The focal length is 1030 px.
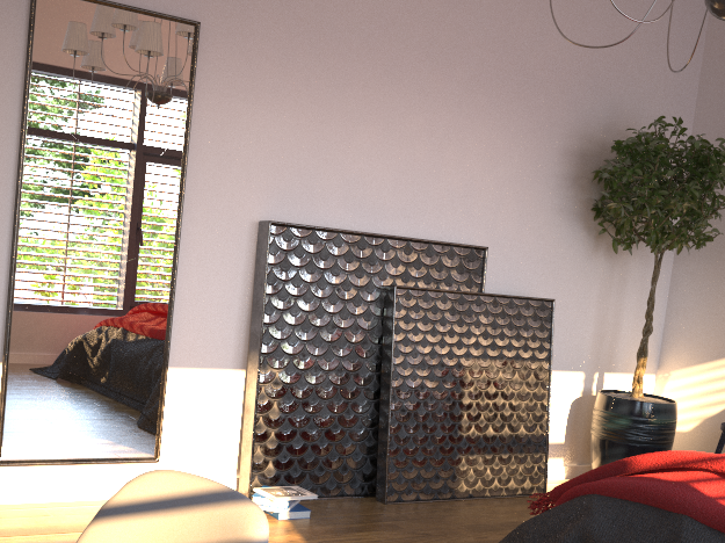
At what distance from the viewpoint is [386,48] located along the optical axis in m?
4.85

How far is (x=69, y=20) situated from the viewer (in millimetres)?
4033

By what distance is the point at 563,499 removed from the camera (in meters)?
3.63

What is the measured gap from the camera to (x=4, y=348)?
3.99 m

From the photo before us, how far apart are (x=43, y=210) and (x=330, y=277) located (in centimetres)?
130

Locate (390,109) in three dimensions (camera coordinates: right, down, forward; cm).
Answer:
(13, -76, 489)

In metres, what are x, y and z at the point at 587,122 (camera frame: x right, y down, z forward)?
(1.21, -0.79, 5.59)

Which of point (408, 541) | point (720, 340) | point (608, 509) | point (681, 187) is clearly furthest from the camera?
point (720, 340)

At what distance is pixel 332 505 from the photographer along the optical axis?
15.1 feet

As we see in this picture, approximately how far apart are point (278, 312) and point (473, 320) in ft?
3.46

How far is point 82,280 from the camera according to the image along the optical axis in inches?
163

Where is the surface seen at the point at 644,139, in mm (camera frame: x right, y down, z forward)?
(1449, -673, 5357)

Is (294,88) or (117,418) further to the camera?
(294,88)

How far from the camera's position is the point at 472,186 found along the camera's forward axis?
5200 millimetres

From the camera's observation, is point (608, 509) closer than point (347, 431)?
Yes

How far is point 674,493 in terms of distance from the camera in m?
3.22

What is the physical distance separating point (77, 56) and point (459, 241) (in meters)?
2.07

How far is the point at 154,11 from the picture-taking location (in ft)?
13.9

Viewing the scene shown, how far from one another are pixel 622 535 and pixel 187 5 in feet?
8.85

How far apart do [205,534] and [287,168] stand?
349 cm

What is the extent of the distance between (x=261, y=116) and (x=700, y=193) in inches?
89.6

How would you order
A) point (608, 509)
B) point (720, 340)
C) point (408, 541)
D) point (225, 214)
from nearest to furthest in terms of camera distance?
1. point (608, 509)
2. point (408, 541)
3. point (225, 214)
4. point (720, 340)

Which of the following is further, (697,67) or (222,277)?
(697,67)
